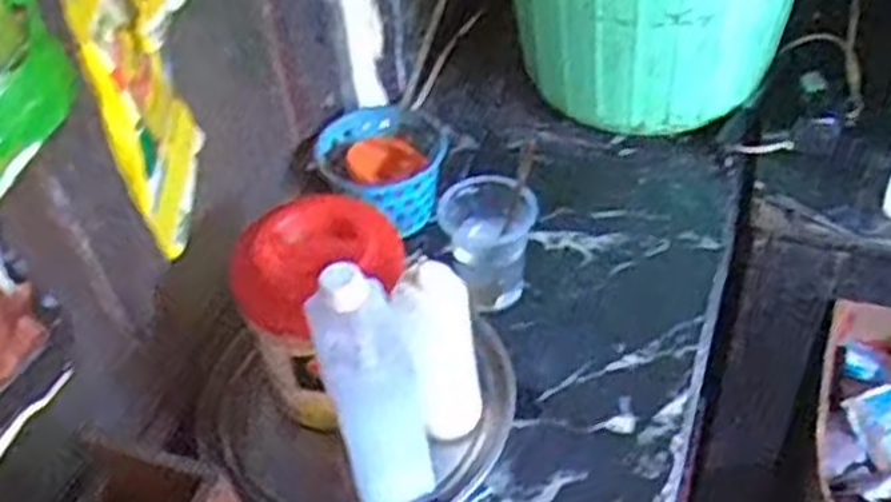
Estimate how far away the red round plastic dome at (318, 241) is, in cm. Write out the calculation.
Edges: (239, 309), (388, 220)
True size ≈ 14.6 cm
Apparent size = √((388 − 239)² + (309 − 220)²) = 174 px
Focal length ≈ 950 px
Depth = focal length × true size ÷ apparent size = 950 × 14.6 ÷ 174 = 79.7 cm
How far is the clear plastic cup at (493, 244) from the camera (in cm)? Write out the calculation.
Edges: (487, 174), (487, 312)
True size ≈ 13.4 cm
Apparent size = 312 − 174 = 138 px
Depth = focal length × true size ÷ apparent size = 950 × 13.4 ÷ 138 = 92.2 cm
